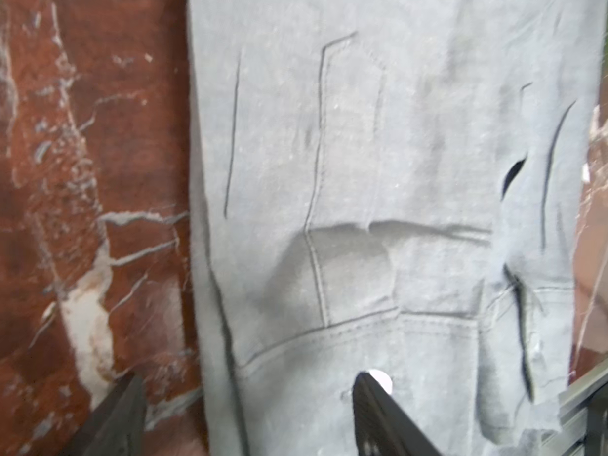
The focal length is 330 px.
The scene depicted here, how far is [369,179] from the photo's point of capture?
128mm

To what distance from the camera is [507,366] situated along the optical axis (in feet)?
0.60

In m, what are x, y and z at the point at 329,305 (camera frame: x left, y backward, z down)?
(-0.007, -0.113, 0.023)

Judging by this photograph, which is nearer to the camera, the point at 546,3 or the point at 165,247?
the point at 165,247

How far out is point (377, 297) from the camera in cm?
12.3

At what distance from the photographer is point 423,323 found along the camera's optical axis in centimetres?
14.6

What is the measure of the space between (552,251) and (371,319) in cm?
15.0

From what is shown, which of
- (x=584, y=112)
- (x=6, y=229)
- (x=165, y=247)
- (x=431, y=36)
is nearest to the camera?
(x=6, y=229)

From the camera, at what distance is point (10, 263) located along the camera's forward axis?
7.1cm

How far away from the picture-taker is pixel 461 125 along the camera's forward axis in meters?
0.15

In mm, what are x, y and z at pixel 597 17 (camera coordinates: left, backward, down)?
(-181, -238, -126)

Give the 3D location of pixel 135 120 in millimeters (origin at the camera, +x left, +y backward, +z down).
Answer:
(47, -84, -28)

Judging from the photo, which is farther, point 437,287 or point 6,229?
point 437,287

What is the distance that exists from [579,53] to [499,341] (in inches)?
6.62

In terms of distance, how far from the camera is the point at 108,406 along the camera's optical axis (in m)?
0.07

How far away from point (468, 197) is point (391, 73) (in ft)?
0.21

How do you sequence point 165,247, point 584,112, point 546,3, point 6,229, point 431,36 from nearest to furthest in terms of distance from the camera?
1. point 6,229
2. point 165,247
3. point 431,36
4. point 546,3
5. point 584,112

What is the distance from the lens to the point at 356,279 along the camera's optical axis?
119 mm

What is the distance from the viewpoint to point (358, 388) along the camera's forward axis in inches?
3.71

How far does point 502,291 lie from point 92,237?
0.18 meters

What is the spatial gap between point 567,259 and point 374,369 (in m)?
0.17

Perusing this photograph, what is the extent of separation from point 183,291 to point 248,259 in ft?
0.07
